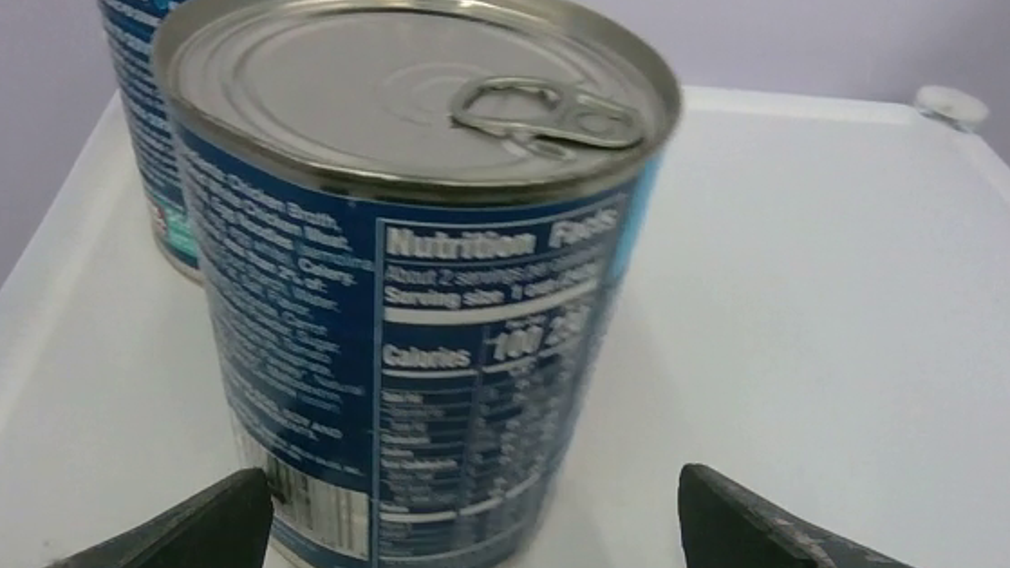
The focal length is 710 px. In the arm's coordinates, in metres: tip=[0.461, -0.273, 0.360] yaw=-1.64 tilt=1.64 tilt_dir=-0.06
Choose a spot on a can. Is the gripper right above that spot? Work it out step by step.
Can: pixel (418, 210)
Going straight down, the gripper lands at: (471, 482)
Error right in the image ≈ -0.014 m
Error up in the image ≈ -0.009 m (measured parallel to the ground, though from here the point appears above the landing spot)
Image right, in the arm's axes = (cos(yaw), sin(yaw)) = (cos(-1.64), sin(-1.64)) = (-0.069, -0.998)
Image up, in the arm's axes = (-sin(yaw), cos(yaw)) = (0.998, -0.069)
Move = error right · image right + error up · image up = -0.014 · (-0.069, -0.998) + (-0.009) · (0.998, -0.069) = (-0.008, 0.015) m
Goal = tip + move = (0.461, -0.273) + (-0.008, 0.015) = (0.453, -0.258) m
Length of the move = √((-0.008)² + 0.015²) = 0.017 m
Lined up (within 0.02 m)? 0.017 < 0.02, so yes
